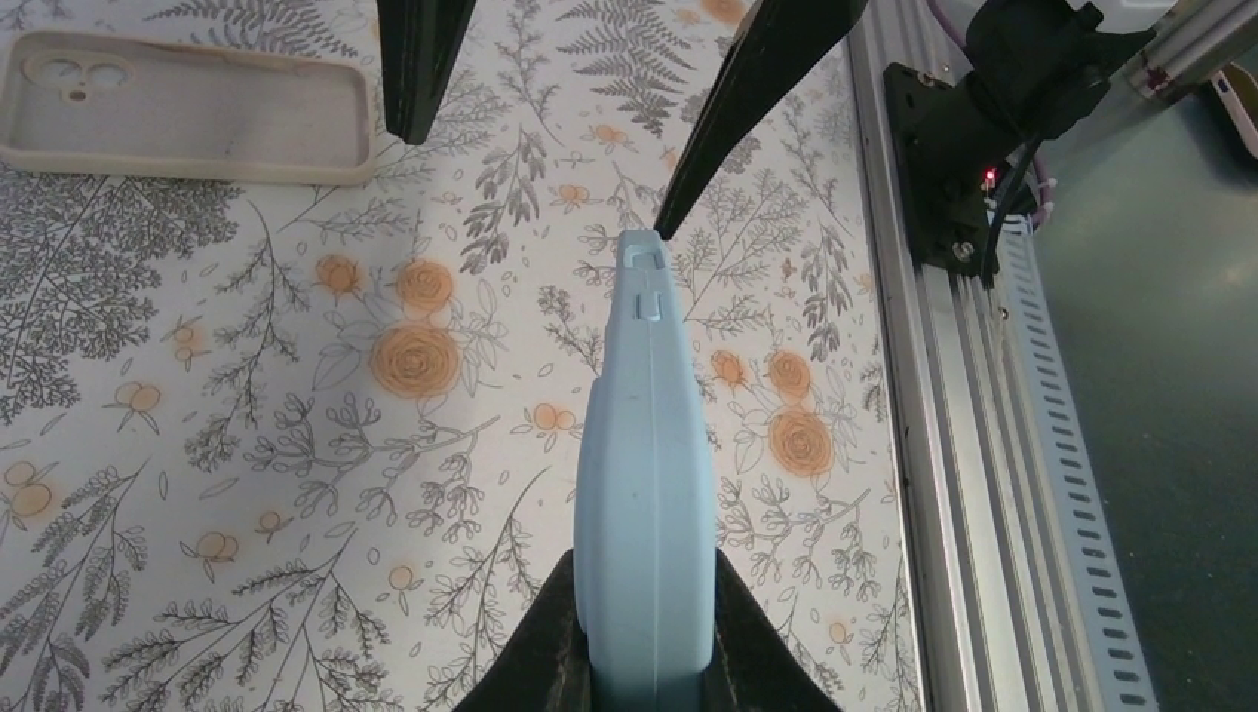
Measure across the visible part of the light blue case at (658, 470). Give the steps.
True span ≈ 1.4 cm
Endpoints: (579, 470), (711, 470)
Span in pixels = 711 − 579 = 132 px
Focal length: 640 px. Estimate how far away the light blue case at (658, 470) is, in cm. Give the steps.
Distance = focal length × true span / span in pixels = 640 × 1.4 / 132 = 6.8 cm
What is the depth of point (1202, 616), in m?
0.383
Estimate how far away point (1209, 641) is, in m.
0.376
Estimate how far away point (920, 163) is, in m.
0.473
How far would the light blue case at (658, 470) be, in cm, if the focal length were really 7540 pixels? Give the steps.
Distance = focal length × true span / span in pixels = 7540 × 1.4 / 132 = 80.0 cm
